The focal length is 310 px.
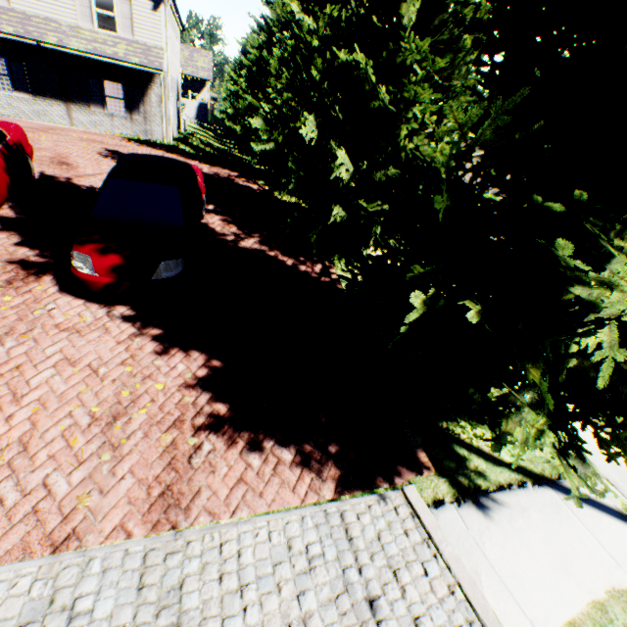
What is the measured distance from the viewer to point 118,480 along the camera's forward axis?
3.57m

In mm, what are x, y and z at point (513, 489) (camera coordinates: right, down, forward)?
(2831, 2485, 4430)

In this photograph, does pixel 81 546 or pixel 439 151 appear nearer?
pixel 81 546

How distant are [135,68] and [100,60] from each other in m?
1.51

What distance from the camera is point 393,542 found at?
11.9 feet

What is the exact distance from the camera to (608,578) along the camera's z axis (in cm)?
364

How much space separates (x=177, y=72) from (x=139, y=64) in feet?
29.3

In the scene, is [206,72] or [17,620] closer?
[17,620]

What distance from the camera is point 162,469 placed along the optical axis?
3758 millimetres

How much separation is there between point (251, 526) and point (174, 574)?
0.81 meters

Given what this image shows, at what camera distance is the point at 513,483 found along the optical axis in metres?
4.51

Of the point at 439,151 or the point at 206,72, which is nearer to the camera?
the point at 439,151

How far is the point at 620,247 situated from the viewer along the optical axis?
280 centimetres

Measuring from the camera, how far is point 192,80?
180ft

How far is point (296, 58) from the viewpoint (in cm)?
1089

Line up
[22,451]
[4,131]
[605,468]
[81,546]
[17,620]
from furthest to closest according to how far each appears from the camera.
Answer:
[4,131] → [605,468] → [22,451] → [81,546] → [17,620]

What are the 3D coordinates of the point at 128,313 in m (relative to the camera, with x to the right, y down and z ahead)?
(-3.26, -0.01, 5.53)

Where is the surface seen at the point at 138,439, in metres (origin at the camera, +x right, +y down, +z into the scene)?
(-2.21, 1.59, 3.96)

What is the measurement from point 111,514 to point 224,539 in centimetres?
123

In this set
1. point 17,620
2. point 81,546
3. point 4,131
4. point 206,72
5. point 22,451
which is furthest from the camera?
point 206,72

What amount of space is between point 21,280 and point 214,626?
6096 mm

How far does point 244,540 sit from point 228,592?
45 centimetres

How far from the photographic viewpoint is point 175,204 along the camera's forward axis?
20.3 feet
